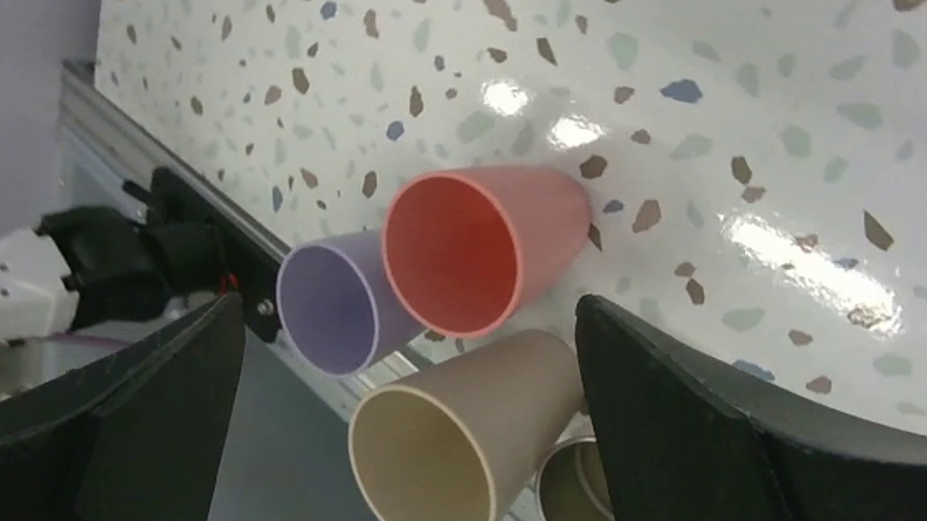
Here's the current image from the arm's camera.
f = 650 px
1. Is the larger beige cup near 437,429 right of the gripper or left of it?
right
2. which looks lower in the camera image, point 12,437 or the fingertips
point 12,437
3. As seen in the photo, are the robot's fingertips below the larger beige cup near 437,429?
no
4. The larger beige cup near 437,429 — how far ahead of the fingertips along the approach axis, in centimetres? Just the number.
6.7
